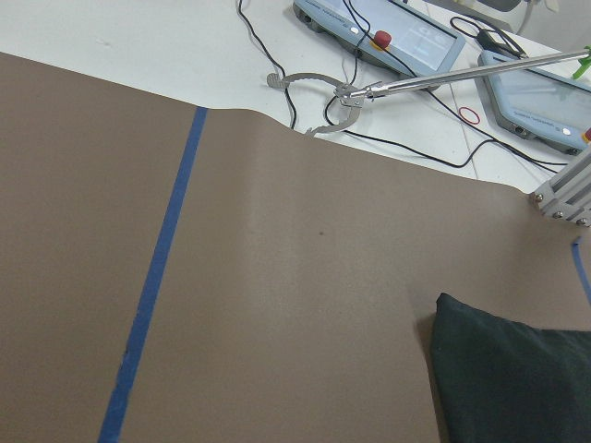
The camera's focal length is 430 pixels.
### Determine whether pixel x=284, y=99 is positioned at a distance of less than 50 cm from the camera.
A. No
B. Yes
A

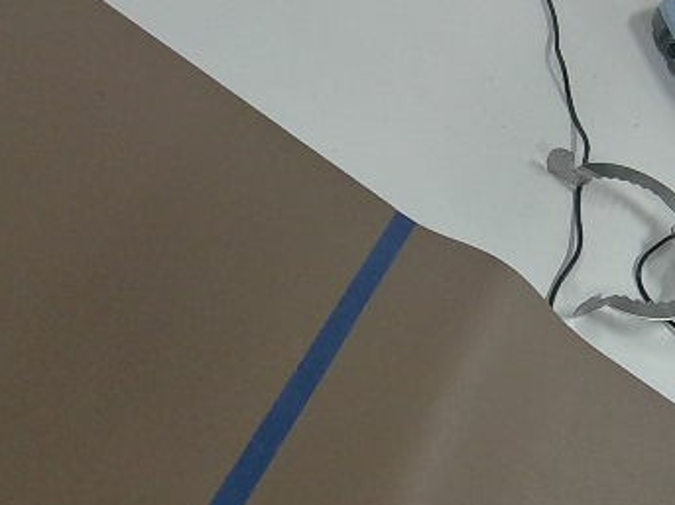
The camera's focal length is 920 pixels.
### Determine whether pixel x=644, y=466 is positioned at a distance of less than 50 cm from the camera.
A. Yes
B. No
A

